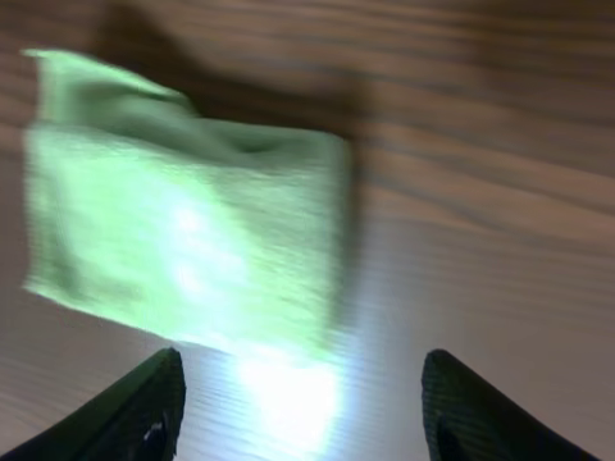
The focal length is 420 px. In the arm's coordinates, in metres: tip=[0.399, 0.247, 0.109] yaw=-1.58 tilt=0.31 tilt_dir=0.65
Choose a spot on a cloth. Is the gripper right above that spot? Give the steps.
Cloth: pixel (144, 173)
Going straight down, the gripper lands at: (345, 256)
Gap right in the image ≈ -0.076 m
Gap up in the image ≈ 0.042 m
Image right, in the arm's axes = (cos(yaw), sin(yaw)) = (cos(-1.58), sin(-1.58)) = (-0.009, -1.000)
Image up, in the arm's axes = (-sin(yaw), cos(yaw)) = (1.000, -0.009)
Move = gap right * image right + gap up * image up = -0.076 * (-0.009, -1.000) + 0.042 * (1.000, -0.009) = (0.043, 0.076) m
New position = tip + move = (0.399, 0.247) + (0.043, 0.076) = (0.442, 0.323) m
Length of the move = sqrt(0.043^2 + 0.076^2) = 0.087 m
Lined up (within 0.02 m)? 0.087 >= 0.02, so no
